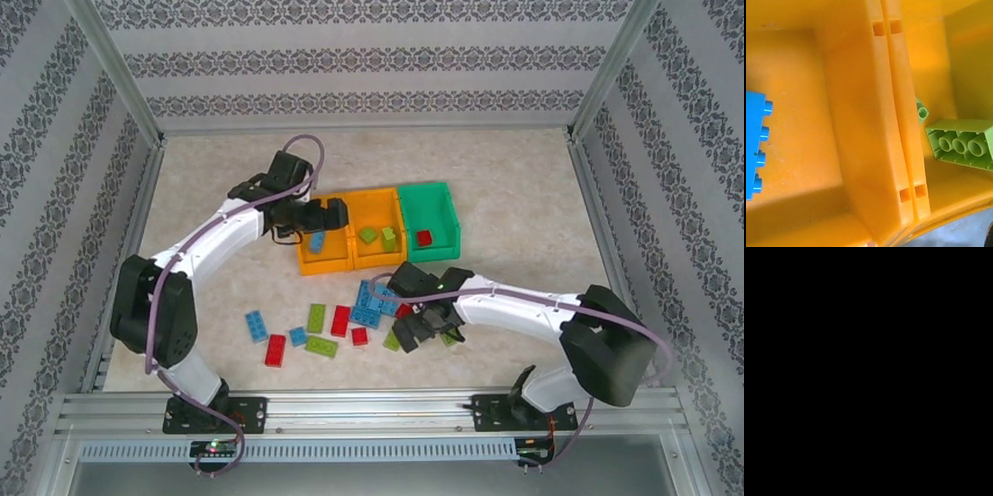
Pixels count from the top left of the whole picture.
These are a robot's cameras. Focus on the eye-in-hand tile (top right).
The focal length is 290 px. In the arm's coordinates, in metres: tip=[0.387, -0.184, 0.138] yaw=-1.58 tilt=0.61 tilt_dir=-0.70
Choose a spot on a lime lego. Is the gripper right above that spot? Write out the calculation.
Lime lego: at (971, 143)
Spot straight below the gripper: (772, 177)
Gap right in the image ≈ 0.136 m
Gap up in the image ≈ 0.024 m
Image right, in the arm's axes = (cos(yaw), sin(yaw)) = (cos(-1.58), sin(-1.58)) = (-0.009, -1.000)
Image up, in the arm's axes = (-sin(yaw), cos(yaw)) = (1.000, -0.009)
Move = gap right × image right + gap up × image up = 0.136 × (-0.009, -1.000) + 0.024 × (1.000, -0.009) = (0.023, -0.136) m
Goal = tip + move = (0.387, -0.184) + (0.023, -0.136) = (0.410, -0.320) m
Distance to move = √(0.023² + (-0.136)²) = 0.138 m
Lined up (within 0.02 m)? 0.138 ≥ 0.02, so no
